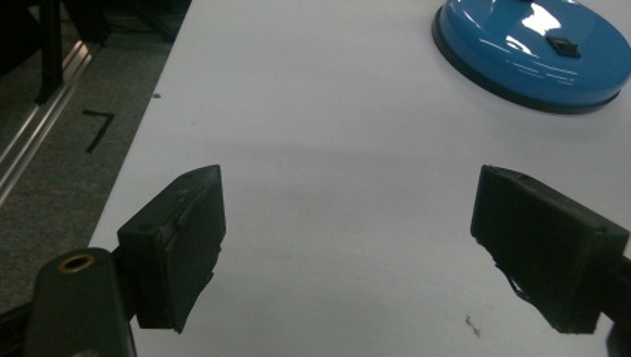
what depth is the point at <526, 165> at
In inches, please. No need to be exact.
About 7 in.
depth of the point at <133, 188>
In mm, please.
Depth: 144 mm.
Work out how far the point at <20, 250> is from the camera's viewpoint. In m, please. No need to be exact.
Roughly 0.80 m.
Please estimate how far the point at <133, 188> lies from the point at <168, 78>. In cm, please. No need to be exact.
I get 8 cm.
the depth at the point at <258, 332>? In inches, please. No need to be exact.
Roughly 5 in from the viewpoint.
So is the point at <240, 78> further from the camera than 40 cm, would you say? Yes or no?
no
